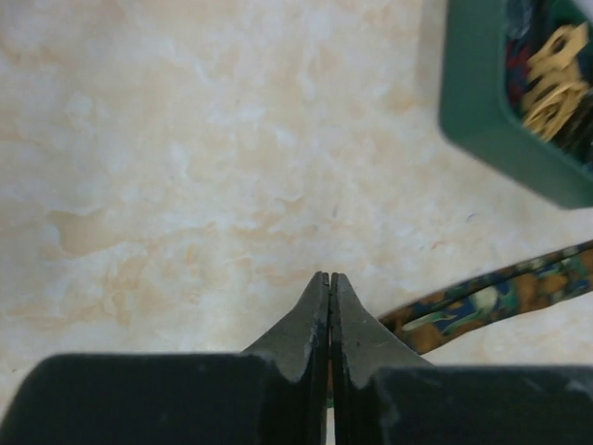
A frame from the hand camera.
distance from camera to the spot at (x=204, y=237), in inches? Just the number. 11.7
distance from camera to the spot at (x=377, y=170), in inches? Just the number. 15.4
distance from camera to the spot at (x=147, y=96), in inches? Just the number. 11.5
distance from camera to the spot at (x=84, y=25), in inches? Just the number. 11.0
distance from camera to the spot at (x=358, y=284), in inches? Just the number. 14.1
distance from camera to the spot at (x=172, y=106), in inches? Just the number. 11.8
